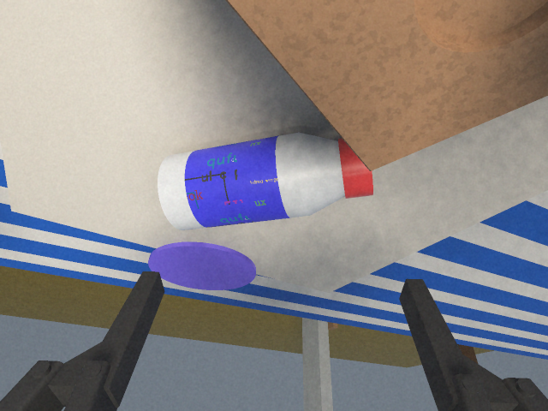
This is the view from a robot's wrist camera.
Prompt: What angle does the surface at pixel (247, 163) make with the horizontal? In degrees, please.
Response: 73 deg

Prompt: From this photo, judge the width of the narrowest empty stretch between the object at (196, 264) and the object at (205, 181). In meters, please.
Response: 0.08 m

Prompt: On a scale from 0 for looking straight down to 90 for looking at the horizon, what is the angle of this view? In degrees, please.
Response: 55 deg

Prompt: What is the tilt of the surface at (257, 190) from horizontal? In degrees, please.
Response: 37 deg

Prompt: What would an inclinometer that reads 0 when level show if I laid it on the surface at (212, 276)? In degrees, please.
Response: 0 deg

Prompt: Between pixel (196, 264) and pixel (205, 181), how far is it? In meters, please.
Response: 0.16 m

